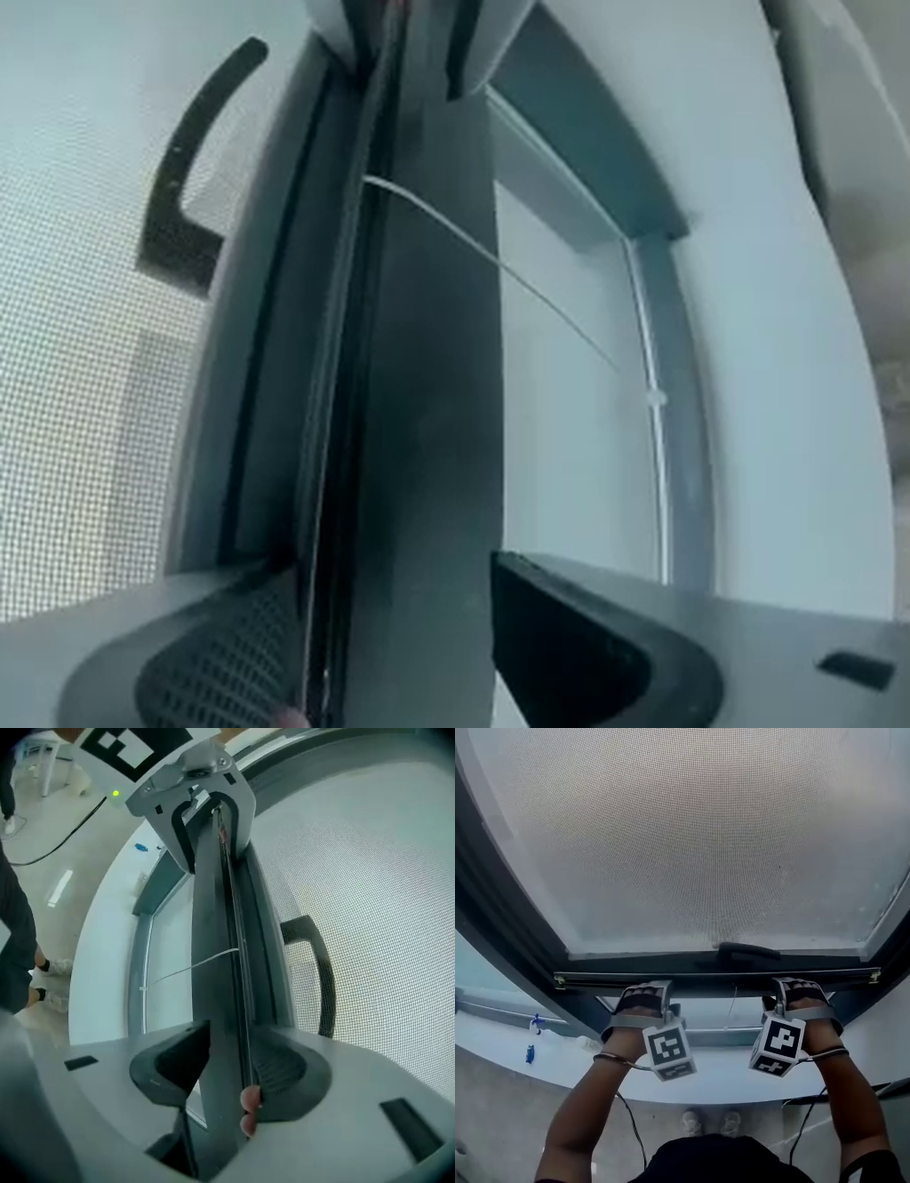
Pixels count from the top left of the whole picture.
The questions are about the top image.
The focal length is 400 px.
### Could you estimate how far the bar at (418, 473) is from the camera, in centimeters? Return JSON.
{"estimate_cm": 11.2}

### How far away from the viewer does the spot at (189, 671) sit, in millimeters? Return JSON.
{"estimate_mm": 40}

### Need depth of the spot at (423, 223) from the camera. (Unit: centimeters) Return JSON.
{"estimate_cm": 13.1}

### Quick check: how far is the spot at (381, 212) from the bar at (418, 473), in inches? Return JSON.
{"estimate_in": 3.2}

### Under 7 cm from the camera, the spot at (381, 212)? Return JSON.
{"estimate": false}

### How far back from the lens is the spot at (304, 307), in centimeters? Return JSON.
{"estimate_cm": 10.5}

